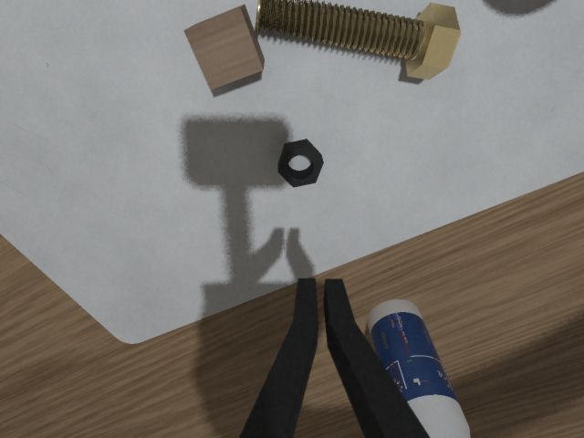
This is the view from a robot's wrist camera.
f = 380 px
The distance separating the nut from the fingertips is 4.7 inches.
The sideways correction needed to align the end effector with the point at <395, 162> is 2.3 inches to the right.
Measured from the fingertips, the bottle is 6.5 inches away.
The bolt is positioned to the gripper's right.
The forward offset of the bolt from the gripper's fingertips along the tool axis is 4.2 inches.
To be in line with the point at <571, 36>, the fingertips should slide 5.9 inches to the right.
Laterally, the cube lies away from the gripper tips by 1.7 inches to the left.
